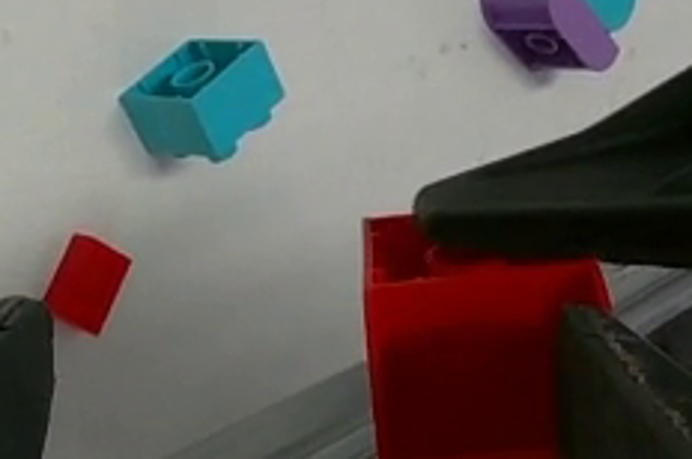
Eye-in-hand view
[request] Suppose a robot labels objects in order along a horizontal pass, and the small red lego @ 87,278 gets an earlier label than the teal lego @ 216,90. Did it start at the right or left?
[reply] left
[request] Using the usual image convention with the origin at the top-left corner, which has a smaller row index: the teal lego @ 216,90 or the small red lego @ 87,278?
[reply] the teal lego
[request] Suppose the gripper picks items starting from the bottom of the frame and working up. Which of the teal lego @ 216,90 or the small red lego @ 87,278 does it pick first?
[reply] the small red lego
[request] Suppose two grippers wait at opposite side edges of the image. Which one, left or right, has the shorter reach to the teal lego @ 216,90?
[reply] left
